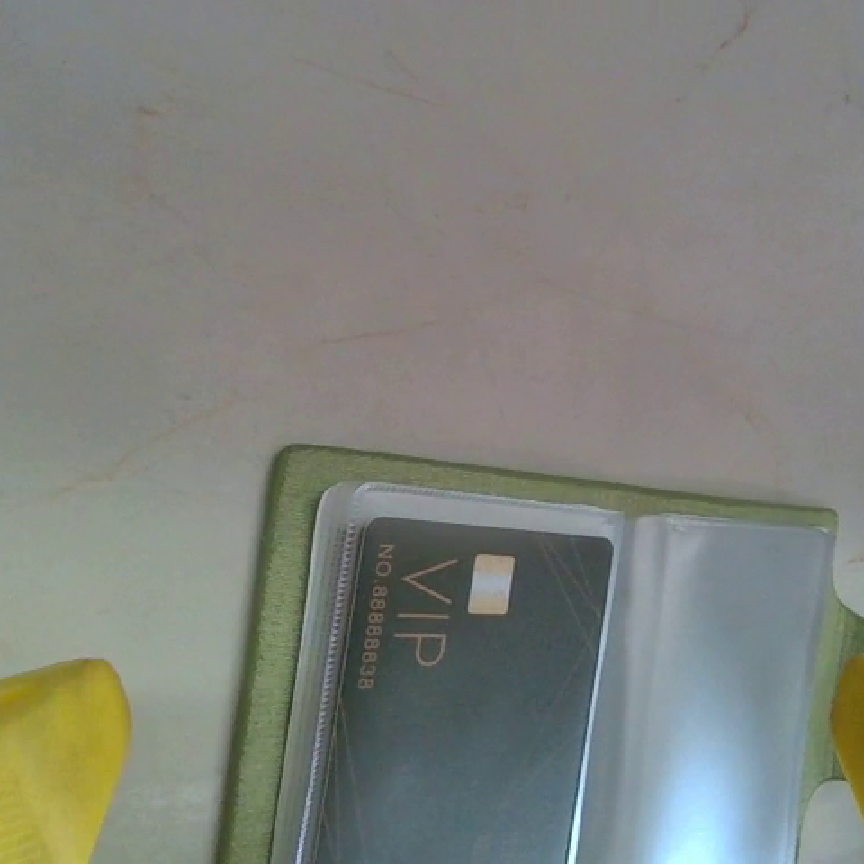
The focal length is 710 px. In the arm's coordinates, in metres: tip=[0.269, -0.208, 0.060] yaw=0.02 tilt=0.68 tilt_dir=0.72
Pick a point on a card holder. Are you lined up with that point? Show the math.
Card holder: pixel (708, 702)
Going straight down, the gripper lands at: (365, 623)
Gap right in the picture ≈ 0.089 m
Gap up in the picture ≈ -0.035 m
Picture right, in the arm's axes = (cos(yaw), sin(yaw)) = (cos(0.02), sin(0.02)) = (1.000, 0.020)
Picture up, in the arm's axes = (-sin(yaw), cos(yaw)) = (-0.020, 1.000)
Move = gap right × picture right + gap up × picture up = 0.089 × (1.000, 0.020) + (-0.035) × (-0.020, 1.000) = (0.090, -0.033) m
Goal = tip + move = (0.269, -0.208) + (0.090, -0.033) = (0.359, -0.241) m
Length of the move = √(0.090² + (-0.033)²) = 0.096 m
Lined up (within 0.02 m)? 0.096 ≥ 0.02, so no
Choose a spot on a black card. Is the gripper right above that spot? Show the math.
Black card: pixel (474, 702)
Going straight down, the gripper lands at: (365, 623)
Gap right in the picture ≈ 0.022 m
Gap up in the picture ≈ -0.018 m
Picture right, in the arm's axes = (cos(yaw), sin(yaw)) = (cos(0.02), sin(0.02)) = (1.000, 0.020)
Picture up, in the arm's axes = (-sin(yaw), cos(yaw)) = (-0.020, 1.000)
Move = gap right × picture right + gap up × picture up = 0.022 × (1.000, 0.020) + (-0.018) × (-0.020, 1.000) = (0.022, -0.018) m
Goal = tip + move = (0.269, -0.208) + (0.022, -0.018) = (0.291, -0.226) m
Length of the move = √(0.022² + (-0.018)²) = 0.028 m
Lined up (within 0.02 m)? 0.028 ≥ 0.02, so no
